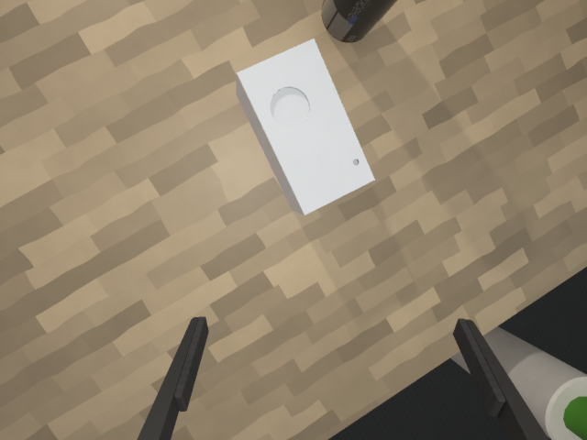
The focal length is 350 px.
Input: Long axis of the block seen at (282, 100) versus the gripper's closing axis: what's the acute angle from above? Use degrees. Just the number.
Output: 64
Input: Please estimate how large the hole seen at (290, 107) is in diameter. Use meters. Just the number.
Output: 0.032
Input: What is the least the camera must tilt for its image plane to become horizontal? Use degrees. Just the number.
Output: 11
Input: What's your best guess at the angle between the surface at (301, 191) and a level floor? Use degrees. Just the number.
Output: 0
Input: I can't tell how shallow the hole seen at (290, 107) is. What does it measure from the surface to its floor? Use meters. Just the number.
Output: 0.003
